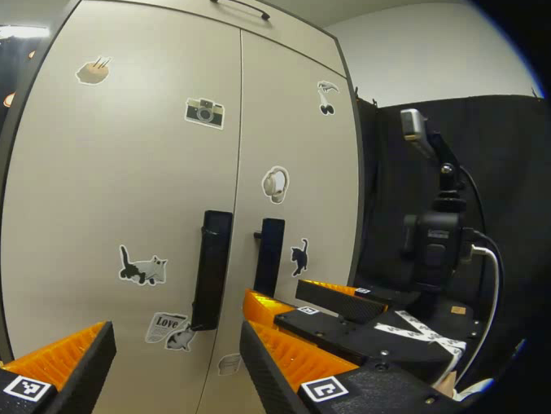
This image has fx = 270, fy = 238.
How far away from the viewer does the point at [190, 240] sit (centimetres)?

26.3 centimeters

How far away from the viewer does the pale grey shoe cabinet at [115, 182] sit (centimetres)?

21.3 centimeters

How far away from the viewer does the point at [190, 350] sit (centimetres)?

26.6 centimeters

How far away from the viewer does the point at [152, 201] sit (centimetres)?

23.8 centimeters

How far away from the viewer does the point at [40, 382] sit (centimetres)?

4.1 centimeters

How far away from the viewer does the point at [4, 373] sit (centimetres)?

3.4 centimeters

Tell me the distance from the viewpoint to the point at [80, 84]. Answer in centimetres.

18.6 centimeters

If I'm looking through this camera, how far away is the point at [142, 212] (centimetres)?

23.1 centimeters

